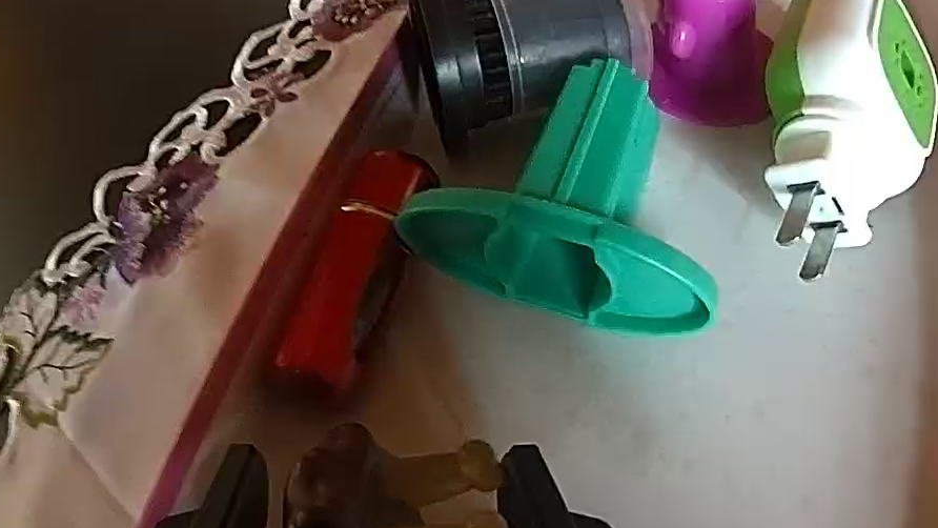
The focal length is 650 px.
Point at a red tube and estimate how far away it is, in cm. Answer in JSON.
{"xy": [349, 281], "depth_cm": 15.9}
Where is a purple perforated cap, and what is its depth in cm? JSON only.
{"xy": [707, 39], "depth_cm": 16.2}
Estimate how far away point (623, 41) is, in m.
0.158
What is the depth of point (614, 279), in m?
0.133
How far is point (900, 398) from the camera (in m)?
0.116
